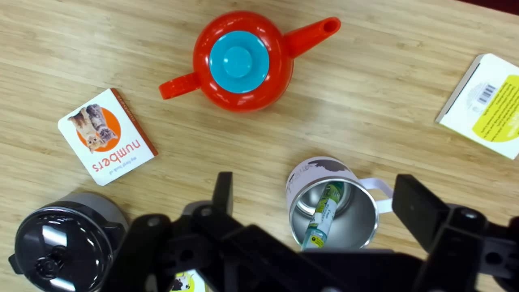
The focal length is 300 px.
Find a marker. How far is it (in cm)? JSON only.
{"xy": [322, 215], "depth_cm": 31.3}
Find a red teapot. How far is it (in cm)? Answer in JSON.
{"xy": [279, 76], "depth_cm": 29.2}
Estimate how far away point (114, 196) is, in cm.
41.4
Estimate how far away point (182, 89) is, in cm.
28.8
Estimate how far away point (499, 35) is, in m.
0.341
